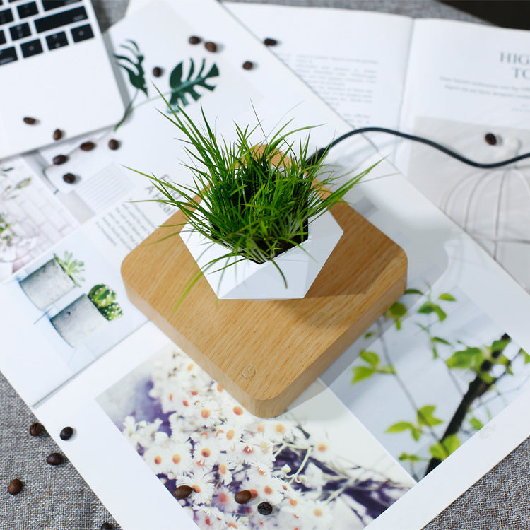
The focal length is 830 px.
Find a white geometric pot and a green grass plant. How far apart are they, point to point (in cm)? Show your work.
White geometric pot: pixel (266, 272), depth: about 45.6 cm
Green grass plant: pixel (251, 191), depth: about 45.8 cm
Difference in the image plane: about 4.6 cm
Depth difference = 45.8 - 45.6 = 0.2 cm
Straight-line distance = sqrt(difference in the image plane^2 + depth difference^2) = sqrt(4.6^2 + 0.2^2) = 4.6 cm
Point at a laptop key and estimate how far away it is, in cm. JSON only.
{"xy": [60, 19], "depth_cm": 60.7}
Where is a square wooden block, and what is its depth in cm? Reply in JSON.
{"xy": [268, 326], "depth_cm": 49.9}
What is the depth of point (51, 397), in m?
0.538
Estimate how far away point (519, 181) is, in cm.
57.7
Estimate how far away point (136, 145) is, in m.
0.592
